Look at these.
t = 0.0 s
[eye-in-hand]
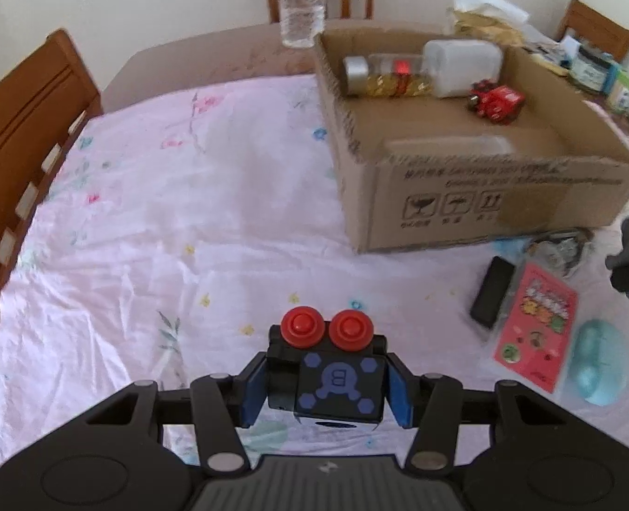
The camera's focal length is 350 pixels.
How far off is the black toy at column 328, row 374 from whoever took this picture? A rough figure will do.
129 mm.
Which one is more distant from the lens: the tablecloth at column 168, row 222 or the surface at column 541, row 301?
The tablecloth at column 168, row 222.
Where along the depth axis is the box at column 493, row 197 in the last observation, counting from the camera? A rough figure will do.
190 mm.
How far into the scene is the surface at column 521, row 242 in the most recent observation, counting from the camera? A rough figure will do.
226 mm.
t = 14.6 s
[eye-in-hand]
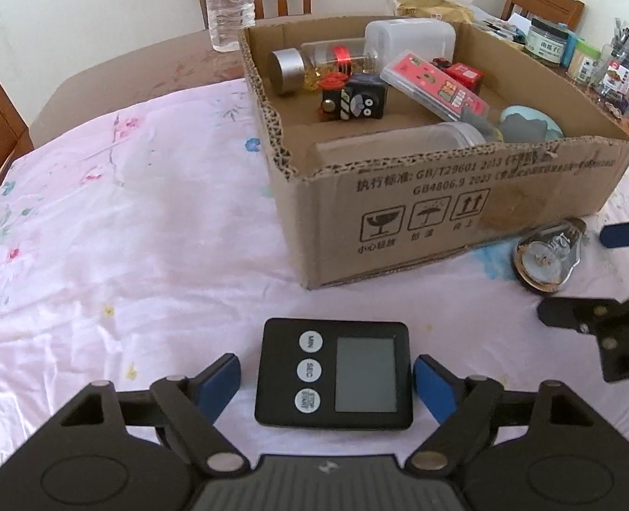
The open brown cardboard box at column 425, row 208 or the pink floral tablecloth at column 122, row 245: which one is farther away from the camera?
The pink floral tablecloth.
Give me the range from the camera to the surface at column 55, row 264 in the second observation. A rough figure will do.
191 mm.
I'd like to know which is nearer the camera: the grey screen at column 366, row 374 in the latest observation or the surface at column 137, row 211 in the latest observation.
The grey screen at column 366, row 374 in the latest observation.
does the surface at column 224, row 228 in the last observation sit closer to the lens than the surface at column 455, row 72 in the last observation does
Yep.
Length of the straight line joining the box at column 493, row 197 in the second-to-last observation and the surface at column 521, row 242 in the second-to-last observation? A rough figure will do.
63 mm.
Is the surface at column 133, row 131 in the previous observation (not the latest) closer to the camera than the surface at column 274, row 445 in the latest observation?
Nope.
